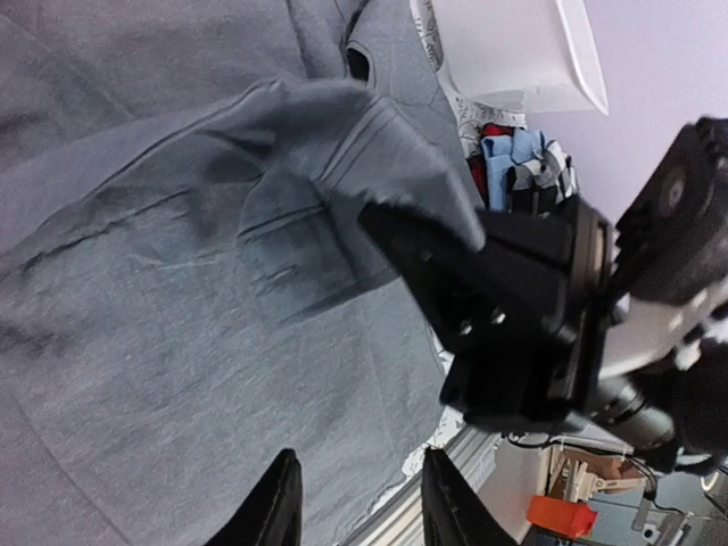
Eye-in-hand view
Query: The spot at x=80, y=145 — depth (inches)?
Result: 6.2 in
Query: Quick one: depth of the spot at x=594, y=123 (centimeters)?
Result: 61.3 cm
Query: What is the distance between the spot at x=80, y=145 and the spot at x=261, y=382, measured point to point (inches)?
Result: 7.2 in
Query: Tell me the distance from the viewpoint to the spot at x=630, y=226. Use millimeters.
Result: 103 mm
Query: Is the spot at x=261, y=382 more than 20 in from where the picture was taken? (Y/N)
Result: N
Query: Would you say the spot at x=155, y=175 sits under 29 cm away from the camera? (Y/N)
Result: Y
